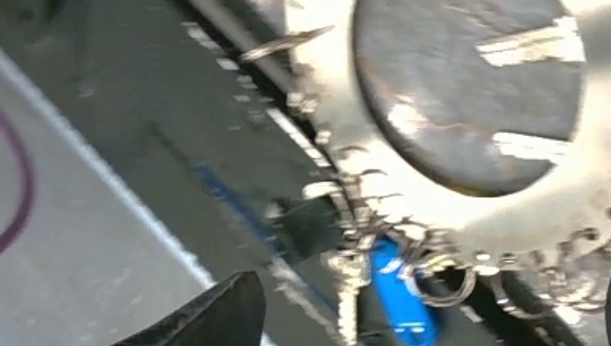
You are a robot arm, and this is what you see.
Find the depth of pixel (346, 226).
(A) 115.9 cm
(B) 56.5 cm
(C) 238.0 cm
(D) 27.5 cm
D

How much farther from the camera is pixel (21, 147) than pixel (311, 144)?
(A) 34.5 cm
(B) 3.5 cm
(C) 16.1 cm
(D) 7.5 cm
C

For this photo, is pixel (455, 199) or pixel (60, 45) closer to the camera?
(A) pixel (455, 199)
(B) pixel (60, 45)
A

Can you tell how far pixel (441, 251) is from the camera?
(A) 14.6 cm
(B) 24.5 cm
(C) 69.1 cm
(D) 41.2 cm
B

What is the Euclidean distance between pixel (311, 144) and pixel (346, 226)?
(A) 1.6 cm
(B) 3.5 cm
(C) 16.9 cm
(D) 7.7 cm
B

